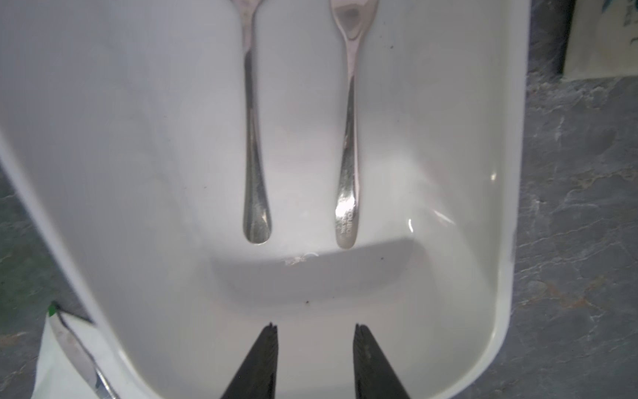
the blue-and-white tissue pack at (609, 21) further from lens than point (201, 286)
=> No.
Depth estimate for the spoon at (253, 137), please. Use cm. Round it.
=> 14
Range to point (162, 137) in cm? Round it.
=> 14
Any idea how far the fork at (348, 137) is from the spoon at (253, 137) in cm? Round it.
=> 5
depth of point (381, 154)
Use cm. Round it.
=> 14
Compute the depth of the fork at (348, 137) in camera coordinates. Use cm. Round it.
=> 14
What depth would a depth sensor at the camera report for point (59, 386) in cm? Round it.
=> 21
